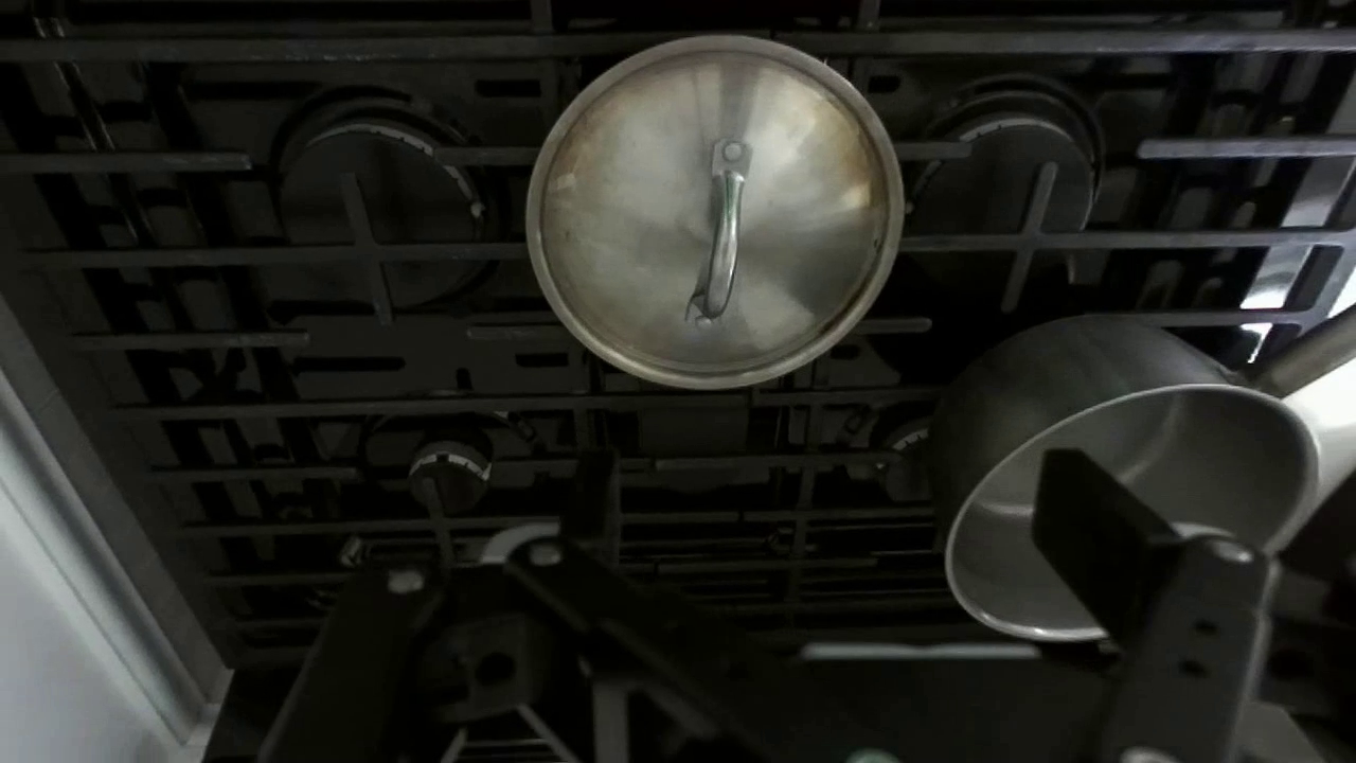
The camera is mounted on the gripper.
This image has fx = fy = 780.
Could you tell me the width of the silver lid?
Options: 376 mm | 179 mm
179 mm
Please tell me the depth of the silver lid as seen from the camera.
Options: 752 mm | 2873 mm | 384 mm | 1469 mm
384 mm
